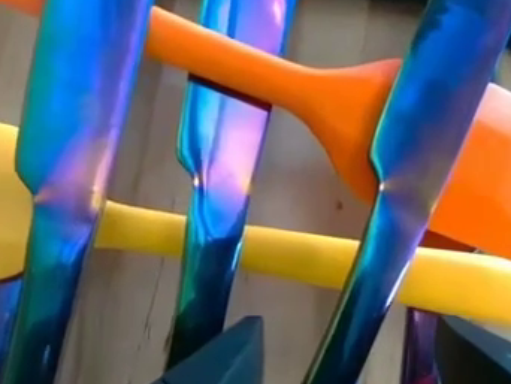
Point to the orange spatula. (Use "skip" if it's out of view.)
(480, 145)
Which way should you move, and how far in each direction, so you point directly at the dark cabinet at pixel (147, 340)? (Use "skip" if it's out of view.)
skip
